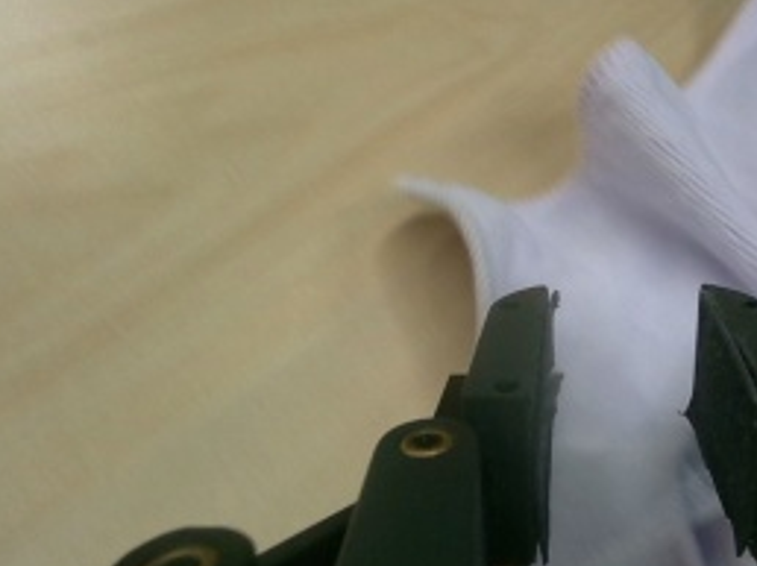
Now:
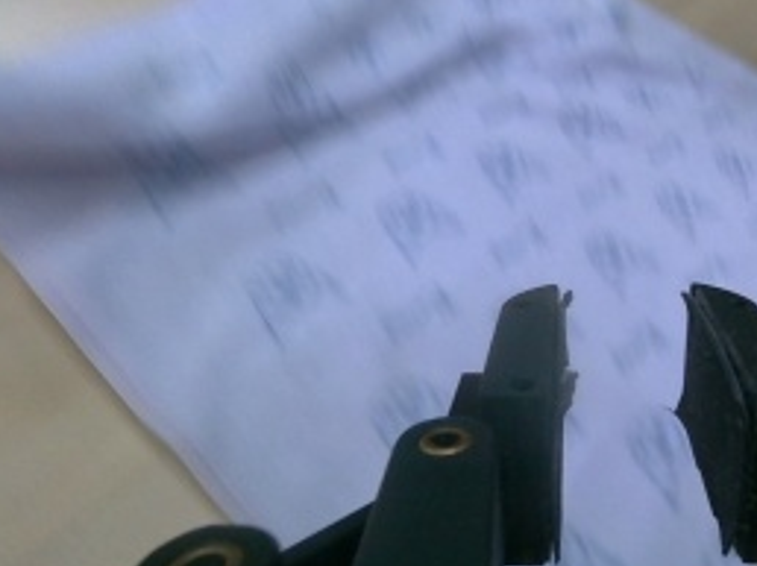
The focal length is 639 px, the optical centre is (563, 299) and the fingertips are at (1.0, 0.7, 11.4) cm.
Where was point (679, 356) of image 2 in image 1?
[690, 357]
